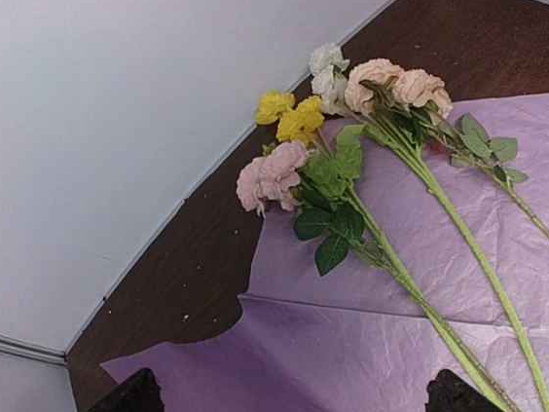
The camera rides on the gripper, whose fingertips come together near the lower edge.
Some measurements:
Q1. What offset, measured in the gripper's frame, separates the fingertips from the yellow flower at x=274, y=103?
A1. left by 30 millimetres; up by 54 millimetres; forward by 441 millimetres

